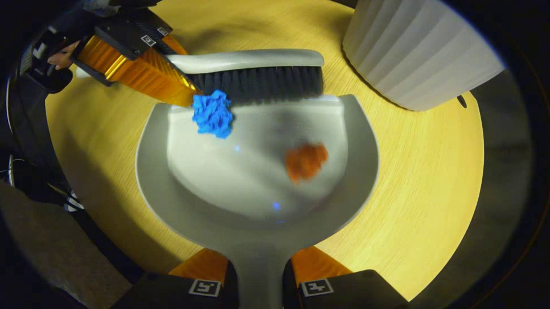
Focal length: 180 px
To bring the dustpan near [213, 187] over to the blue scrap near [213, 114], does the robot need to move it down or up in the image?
Up.
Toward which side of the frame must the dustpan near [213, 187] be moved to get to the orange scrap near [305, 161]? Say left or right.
Right.
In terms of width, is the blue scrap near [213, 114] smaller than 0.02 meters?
Nope.
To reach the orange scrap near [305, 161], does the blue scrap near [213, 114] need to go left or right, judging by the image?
Right.
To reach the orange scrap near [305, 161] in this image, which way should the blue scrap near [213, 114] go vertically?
Down.
